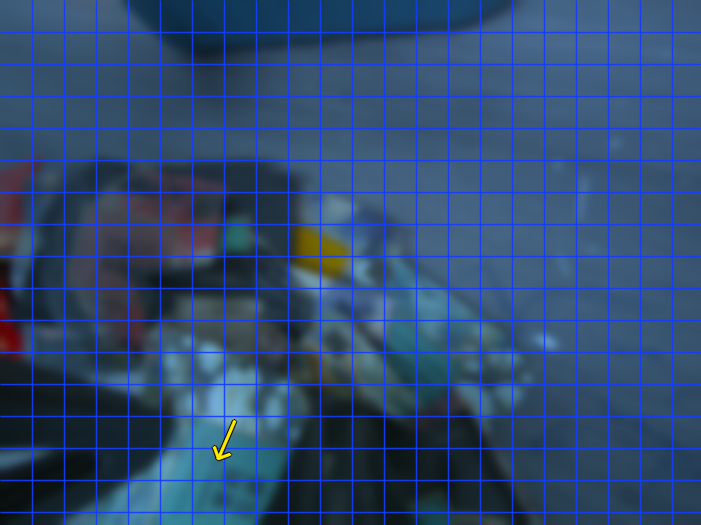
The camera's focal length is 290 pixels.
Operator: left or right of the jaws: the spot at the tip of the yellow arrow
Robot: left
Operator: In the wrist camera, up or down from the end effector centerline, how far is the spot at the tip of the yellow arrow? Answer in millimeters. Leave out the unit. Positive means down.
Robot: 3
